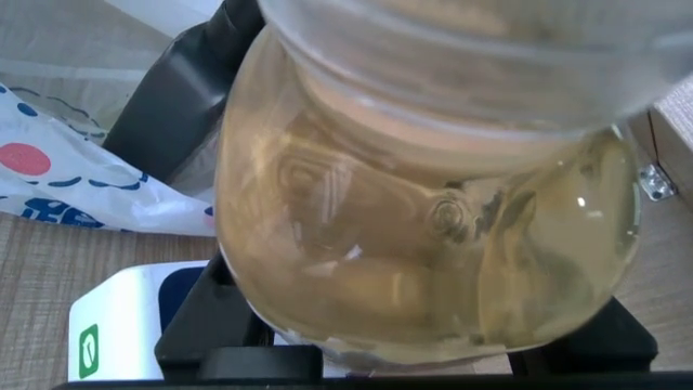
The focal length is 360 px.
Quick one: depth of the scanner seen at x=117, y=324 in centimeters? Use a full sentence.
The distance between the lens and the scanner seen at x=117, y=324 is 13.4 centimeters.

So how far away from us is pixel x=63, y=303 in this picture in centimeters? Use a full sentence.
Along the camera's viewing axis, pixel x=63, y=303 is 16.0 centimeters out.

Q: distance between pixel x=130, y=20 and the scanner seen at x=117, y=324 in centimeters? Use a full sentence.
Taking depth into account, pixel x=130, y=20 and the scanner seen at x=117, y=324 are 21.1 centimeters apart.

